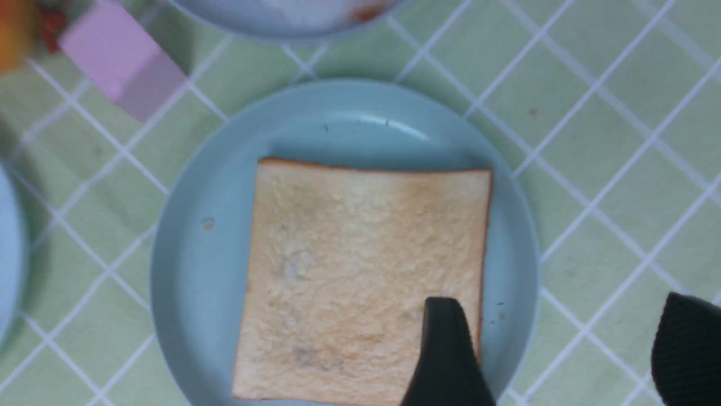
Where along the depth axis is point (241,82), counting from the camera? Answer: 28.2 centimeters
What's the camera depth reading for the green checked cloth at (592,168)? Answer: 27.8 centimeters
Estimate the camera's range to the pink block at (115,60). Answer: 24.6 centimeters
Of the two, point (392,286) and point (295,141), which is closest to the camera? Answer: Point (392,286)
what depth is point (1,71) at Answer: 24.5 centimeters
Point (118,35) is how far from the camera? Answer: 24.7 centimeters
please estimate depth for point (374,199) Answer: 24.7 centimeters
